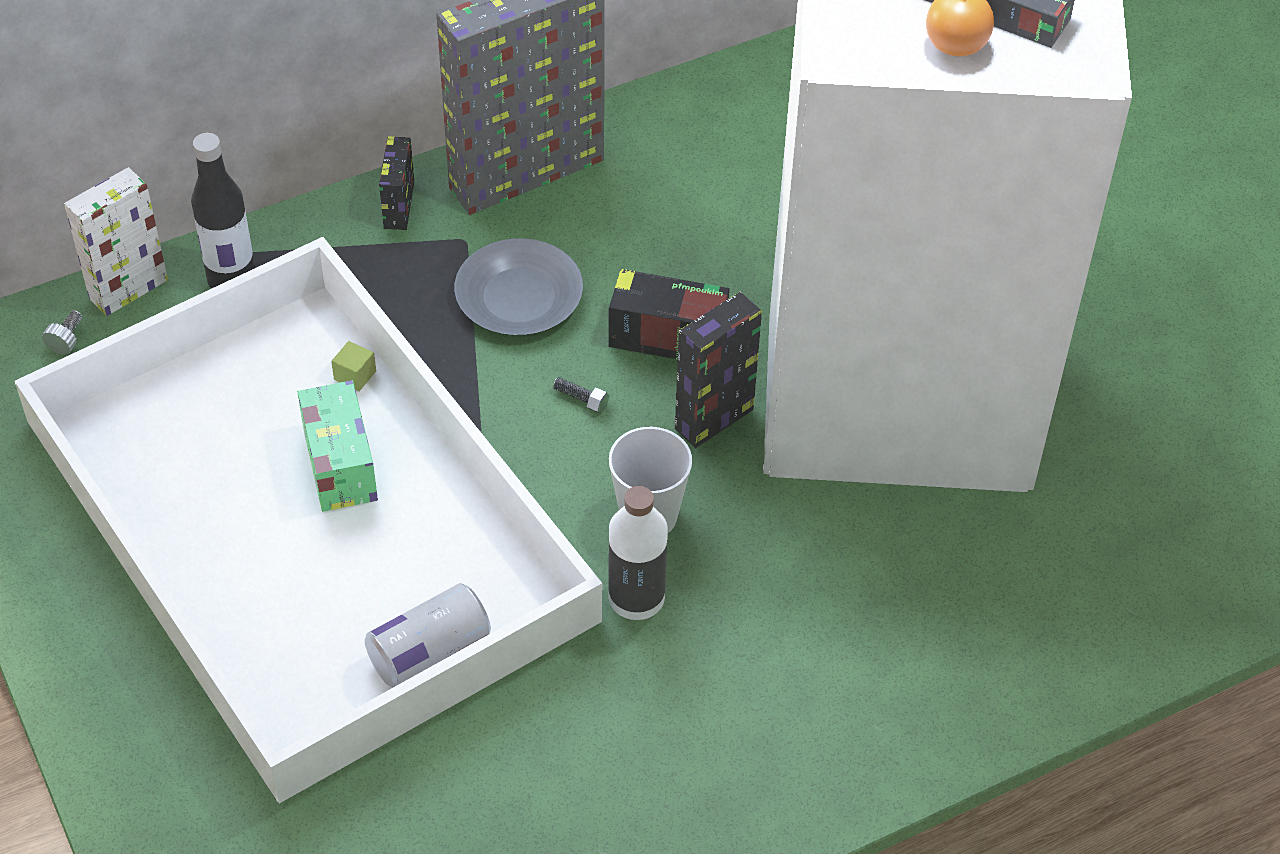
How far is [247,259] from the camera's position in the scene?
2.770 m

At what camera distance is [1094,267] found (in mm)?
2846

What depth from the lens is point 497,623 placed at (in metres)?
2.509

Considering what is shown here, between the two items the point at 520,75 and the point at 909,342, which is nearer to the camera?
the point at 909,342

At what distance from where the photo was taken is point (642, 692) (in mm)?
2462

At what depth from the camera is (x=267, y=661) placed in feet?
8.120

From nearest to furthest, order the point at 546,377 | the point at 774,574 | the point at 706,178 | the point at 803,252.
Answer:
the point at 803,252
the point at 774,574
the point at 546,377
the point at 706,178

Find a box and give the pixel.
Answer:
[717, 369]

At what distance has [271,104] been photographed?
3009mm

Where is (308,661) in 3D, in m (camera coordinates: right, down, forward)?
(-0.356, 0.252, 2.476)

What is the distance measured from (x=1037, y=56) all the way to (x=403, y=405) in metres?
0.890

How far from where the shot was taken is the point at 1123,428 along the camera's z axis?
2.692 m

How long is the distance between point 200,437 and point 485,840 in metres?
0.620

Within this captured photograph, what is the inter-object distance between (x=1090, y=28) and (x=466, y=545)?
88.7 centimetres

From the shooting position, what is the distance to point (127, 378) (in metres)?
2.706

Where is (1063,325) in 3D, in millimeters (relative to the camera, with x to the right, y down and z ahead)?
(441, -106, 2402)

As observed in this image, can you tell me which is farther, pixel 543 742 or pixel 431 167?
pixel 431 167

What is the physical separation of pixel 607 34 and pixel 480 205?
17.79 inches
